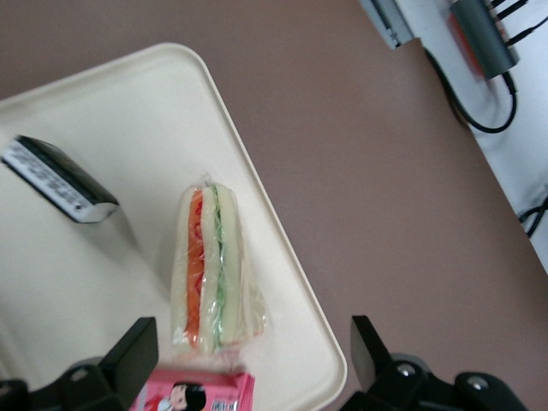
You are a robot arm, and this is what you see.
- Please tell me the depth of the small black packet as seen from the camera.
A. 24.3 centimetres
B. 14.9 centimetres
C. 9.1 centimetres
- A
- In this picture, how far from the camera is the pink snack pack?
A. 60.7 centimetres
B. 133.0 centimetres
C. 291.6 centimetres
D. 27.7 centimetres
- D
